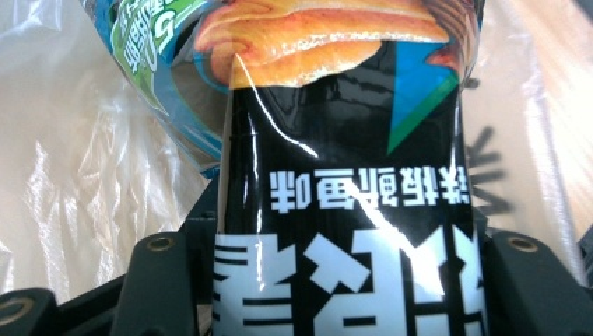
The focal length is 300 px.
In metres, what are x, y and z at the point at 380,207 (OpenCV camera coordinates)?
(0.017, 0.008, 0.062)

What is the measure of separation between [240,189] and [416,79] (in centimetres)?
4.3

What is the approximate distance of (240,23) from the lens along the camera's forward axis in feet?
0.212

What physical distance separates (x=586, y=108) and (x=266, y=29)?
0.337 metres

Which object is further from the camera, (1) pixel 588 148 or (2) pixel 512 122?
(1) pixel 588 148

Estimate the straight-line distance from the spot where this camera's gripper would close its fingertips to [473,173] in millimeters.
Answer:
116

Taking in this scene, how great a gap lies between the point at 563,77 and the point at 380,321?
1.075 ft

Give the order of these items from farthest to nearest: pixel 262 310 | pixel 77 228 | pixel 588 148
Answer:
pixel 588 148, pixel 77 228, pixel 262 310

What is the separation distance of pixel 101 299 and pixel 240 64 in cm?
6.3

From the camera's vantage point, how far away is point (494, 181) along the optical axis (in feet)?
0.553

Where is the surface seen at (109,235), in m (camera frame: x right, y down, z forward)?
(-0.101, 0.037, 0.165)

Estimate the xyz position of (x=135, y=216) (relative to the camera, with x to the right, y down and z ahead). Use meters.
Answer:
(-0.091, 0.027, 0.171)

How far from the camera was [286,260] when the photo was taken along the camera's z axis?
2.39 inches

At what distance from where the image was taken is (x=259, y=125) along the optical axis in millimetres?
62

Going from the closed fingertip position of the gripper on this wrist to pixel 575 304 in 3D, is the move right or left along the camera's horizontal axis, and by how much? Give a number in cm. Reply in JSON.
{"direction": "right", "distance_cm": 4.3}

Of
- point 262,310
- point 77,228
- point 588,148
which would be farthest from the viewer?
point 588,148

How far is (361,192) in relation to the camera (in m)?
0.062

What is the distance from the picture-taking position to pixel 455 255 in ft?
0.204

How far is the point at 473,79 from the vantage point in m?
0.182

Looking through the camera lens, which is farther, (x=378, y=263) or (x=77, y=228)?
(x=77, y=228)

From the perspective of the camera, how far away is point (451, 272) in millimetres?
62

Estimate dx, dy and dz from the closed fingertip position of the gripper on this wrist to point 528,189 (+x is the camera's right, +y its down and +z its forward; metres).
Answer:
(0.110, 0.002, 0.041)

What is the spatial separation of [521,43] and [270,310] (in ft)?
0.617

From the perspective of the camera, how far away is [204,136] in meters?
0.095

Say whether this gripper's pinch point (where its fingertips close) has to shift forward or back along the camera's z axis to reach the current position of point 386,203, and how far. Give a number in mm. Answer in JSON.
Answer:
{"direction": "back", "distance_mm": 51}
